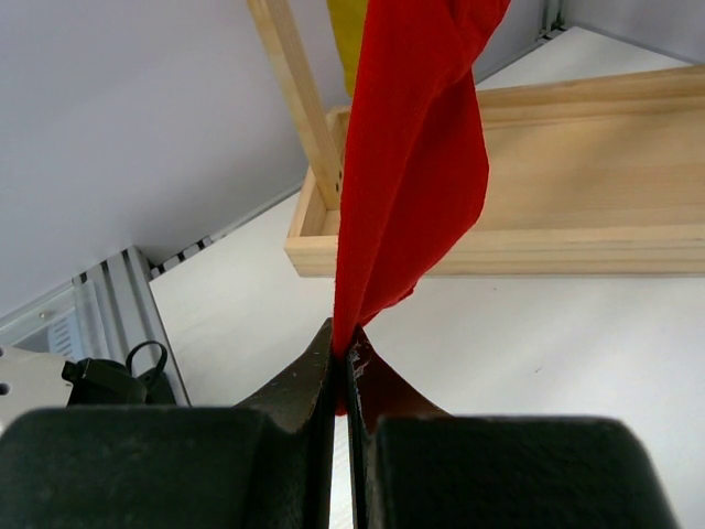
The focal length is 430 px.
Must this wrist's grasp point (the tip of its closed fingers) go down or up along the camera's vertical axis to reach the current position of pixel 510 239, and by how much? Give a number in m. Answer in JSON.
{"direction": "up", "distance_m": 0.045}

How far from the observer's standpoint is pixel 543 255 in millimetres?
379

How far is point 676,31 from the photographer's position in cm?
55.1

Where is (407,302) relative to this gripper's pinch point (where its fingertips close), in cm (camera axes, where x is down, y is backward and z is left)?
(1.3, -27.3, -5.7)

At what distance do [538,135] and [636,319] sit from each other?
252mm

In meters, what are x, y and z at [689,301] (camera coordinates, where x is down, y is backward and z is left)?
(0.028, -0.357, -0.282)

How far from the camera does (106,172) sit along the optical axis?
499mm

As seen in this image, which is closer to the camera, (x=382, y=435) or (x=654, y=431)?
(x=382, y=435)

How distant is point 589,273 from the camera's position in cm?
38.9

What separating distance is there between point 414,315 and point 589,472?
0.382m

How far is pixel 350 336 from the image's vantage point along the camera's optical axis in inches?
4.75

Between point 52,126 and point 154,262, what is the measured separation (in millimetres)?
211

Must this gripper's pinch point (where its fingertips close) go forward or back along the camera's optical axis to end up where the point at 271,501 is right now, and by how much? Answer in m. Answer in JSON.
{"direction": "back", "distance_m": 0.113}

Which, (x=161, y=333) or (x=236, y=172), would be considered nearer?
(x=161, y=333)

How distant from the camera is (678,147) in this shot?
17.68 inches

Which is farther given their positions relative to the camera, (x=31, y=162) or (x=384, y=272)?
(x=31, y=162)

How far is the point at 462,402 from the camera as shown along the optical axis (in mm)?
351

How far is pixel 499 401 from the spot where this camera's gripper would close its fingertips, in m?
0.246

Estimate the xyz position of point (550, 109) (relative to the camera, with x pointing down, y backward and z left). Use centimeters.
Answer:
(-18.6, -50.2, -23.2)

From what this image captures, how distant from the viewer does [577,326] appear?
36.6cm

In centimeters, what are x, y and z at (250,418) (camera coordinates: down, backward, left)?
(1.2, -3.4, 0.8)

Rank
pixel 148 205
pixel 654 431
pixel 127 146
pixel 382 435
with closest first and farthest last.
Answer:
pixel 382 435, pixel 654 431, pixel 127 146, pixel 148 205

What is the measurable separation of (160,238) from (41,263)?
14.0 centimetres

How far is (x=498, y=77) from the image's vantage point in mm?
606

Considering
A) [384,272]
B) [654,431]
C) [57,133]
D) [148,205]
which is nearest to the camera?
[384,272]

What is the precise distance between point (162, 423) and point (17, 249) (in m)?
0.602

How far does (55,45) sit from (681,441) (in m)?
0.620
